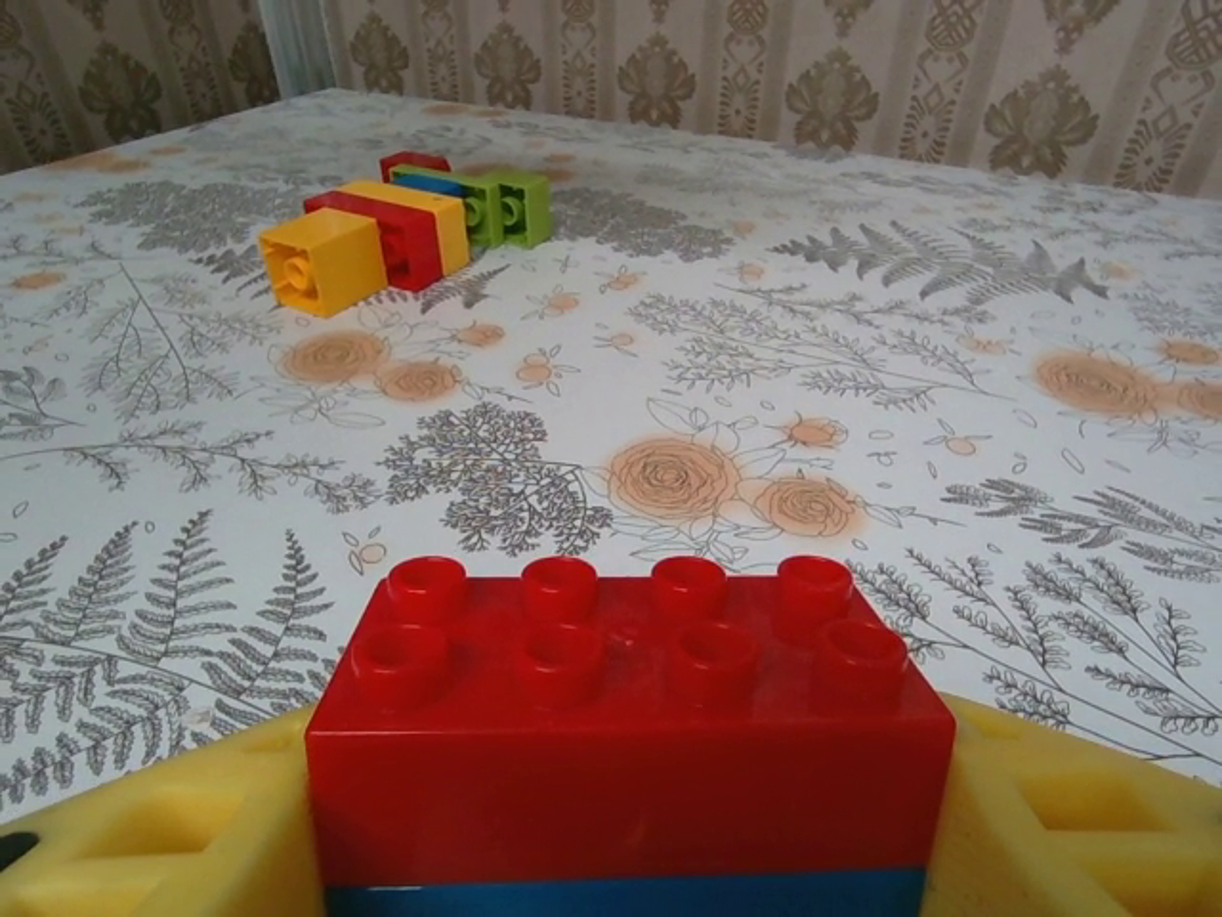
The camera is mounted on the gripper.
the red eight-stud plastic brick depth (from camera) ... 3in
